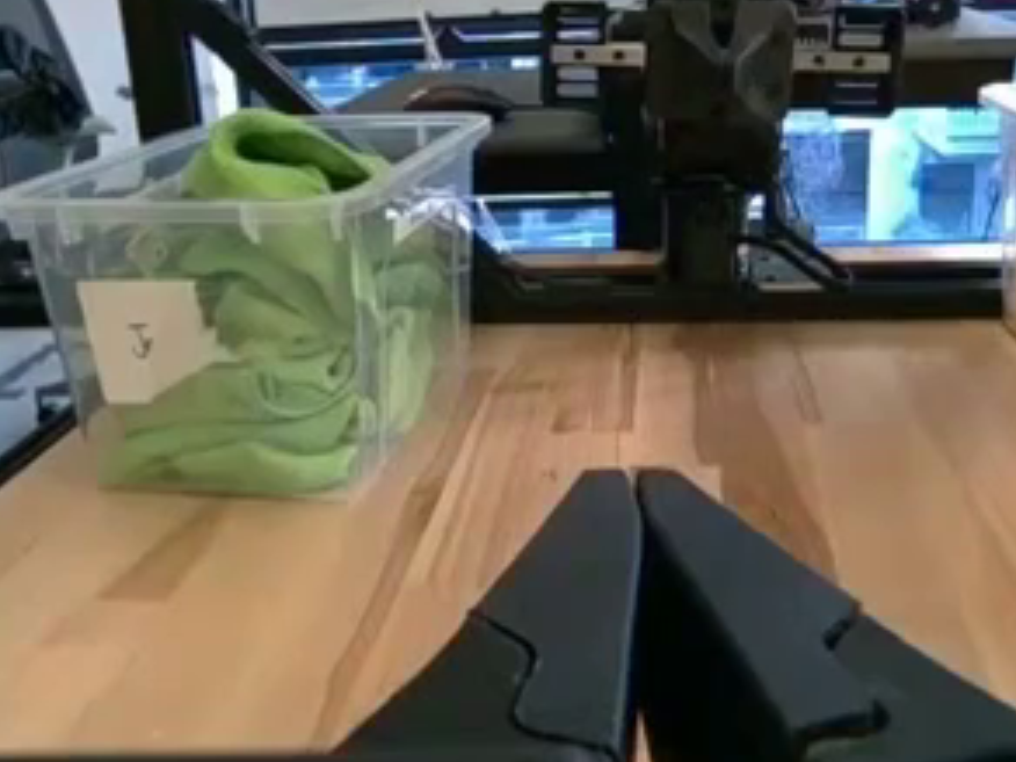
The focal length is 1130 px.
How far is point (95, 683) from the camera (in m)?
0.409
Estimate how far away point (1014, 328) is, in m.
0.704
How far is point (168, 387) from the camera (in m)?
0.557
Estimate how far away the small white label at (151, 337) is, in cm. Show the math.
True size ≈ 5.6 cm
Opposite edges: (136, 282), (166, 389)
Apparent size = √((166 - 136)² + (389 - 282)²) = 111 px
Distance = focal length · true size / apparent size = 1130 · 5.6 / 111 = 57.0 cm
